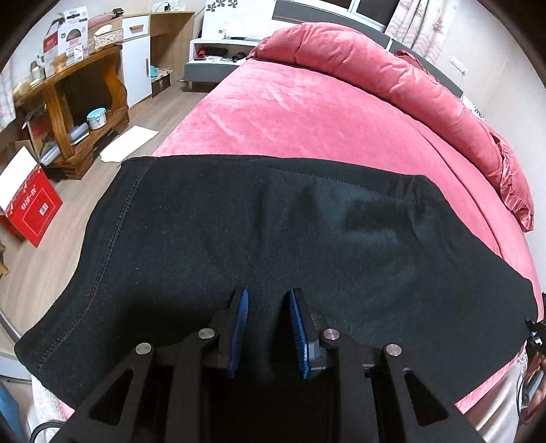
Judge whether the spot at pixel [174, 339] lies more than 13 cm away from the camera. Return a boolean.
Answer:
False
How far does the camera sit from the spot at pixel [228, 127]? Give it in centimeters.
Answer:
Approximately 22.9 cm
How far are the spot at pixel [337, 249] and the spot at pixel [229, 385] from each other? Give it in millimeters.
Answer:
Approximately 105 mm
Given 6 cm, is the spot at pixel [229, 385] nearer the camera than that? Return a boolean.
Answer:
False
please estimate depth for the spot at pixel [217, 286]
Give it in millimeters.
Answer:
Approximately 108 mm
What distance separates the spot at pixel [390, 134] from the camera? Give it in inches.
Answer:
Approximately 12.1 in
